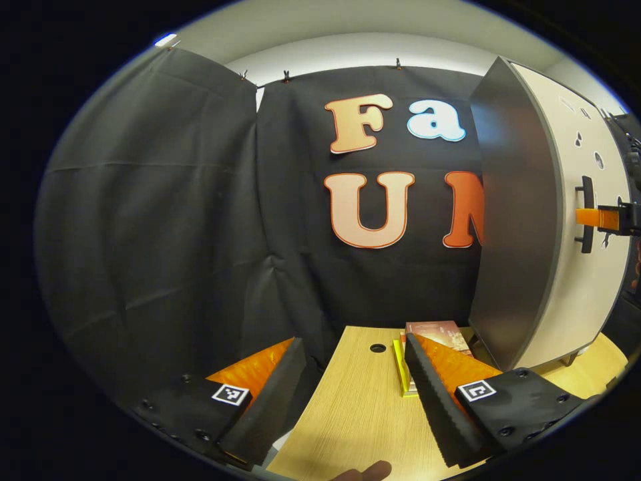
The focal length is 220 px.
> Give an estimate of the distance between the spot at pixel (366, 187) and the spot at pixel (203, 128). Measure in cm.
65.0 cm
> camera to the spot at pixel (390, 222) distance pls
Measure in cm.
It's about 72.5 cm away.
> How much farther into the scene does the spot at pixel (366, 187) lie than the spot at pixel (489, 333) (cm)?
My estimate is 37.5 cm.
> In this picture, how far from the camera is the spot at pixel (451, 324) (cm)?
54.1 cm or so.
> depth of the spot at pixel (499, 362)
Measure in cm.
The spot at pixel (499, 362) sits about 27.5 cm away.
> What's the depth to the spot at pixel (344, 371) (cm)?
Its depth is about 52.6 cm.
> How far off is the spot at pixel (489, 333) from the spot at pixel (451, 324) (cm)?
Estimated: 17.4 cm.
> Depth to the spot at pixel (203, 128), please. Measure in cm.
About 56.2 cm from the camera.
